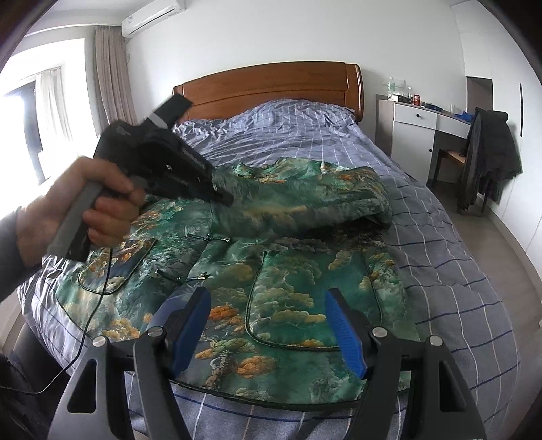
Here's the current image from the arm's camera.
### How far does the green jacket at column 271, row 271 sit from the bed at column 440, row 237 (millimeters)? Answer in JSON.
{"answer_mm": 307}

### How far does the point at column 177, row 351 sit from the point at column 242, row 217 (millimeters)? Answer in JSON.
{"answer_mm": 223}

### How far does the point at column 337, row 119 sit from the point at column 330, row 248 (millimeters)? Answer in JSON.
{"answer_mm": 1243}

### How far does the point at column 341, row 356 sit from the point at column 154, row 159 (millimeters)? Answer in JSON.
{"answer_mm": 245}

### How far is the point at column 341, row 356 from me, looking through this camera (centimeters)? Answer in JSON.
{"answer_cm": 14.8}

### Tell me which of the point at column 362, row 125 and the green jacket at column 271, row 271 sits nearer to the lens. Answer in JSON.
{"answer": "green jacket at column 271, row 271"}

